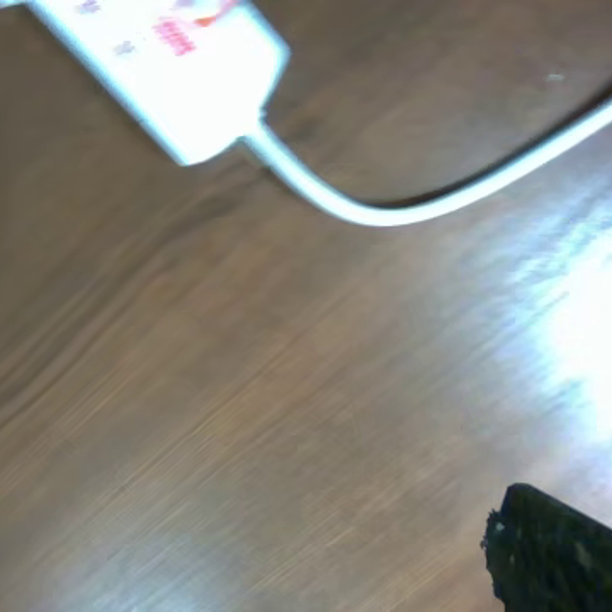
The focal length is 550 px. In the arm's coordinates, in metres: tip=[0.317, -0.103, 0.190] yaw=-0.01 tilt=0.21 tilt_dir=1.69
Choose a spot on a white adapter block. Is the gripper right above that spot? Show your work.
White adapter block: pixel (187, 56)
Spot straight below the gripper: (250, 288)
Offset right in the image ≈ -0.028 m
Offset up in the image ≈ 0.107 m
Image right, in the arm's axes = (cos(yaw), sin(yaw)) = (cos(-0.01), sin(-0.01)) = (1.000, -0.010)
Image up, in the arm's axes = (-sin(yaw), cos(yaw)) = (0.010, 1.000)
Move = offset right × image right + offset up × image up = -0.028 × (1.000, -0.010) + 0.107 × (0.010, 1.000) = (-0.027, 0.107) m
New position = tip + move = (0.317, -0.103) + (-0.027, 0.107) = (0.290, 0.004) m
Distance to move = √((-0.027)² + 0.107²) = 0.110 m
Lined up (within 0.02 m)? 0.110 ≥ 0.02, so no
